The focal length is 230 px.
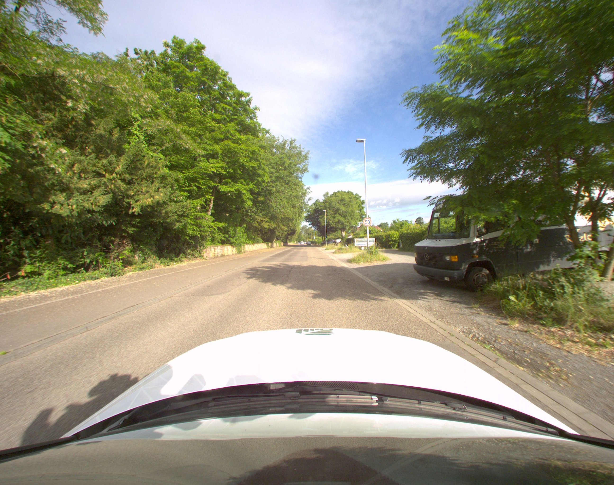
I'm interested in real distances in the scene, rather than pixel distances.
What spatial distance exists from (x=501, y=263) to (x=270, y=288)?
5990mm

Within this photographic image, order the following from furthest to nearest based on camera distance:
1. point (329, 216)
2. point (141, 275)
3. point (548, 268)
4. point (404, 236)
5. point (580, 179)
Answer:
point (329, 216) > point (404, 236) > point (141, 275) > point (548, 268) > point (580, 179)

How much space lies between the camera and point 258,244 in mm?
41591

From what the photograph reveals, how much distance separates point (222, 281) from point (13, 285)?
17.9 feet

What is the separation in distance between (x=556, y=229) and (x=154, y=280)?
459 inches

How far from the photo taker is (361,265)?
483 inches

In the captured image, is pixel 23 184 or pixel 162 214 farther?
pixel 162 214

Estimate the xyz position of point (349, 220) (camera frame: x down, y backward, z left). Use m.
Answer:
(-4.72, -53.33, -8.78)

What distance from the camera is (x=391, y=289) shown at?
6371 mm

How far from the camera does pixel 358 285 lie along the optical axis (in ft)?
22.9

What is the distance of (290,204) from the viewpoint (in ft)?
145

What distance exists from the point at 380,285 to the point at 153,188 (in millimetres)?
9423

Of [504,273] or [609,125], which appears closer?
[609,125]

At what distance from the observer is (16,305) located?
4537mm

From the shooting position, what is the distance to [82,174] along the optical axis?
23.9 feet

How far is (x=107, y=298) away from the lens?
5.25 m

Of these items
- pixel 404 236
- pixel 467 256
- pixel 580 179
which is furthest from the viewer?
pixel 404 236

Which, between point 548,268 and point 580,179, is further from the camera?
point 548,268

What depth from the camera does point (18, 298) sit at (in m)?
5.22

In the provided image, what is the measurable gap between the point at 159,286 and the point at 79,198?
3382 millimetres

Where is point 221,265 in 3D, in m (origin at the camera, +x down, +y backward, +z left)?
(1.30, -12.31, 4.81)

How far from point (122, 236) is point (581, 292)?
50.8 feet

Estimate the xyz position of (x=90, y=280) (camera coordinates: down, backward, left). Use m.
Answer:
(1.25, -7.37, 7.09)
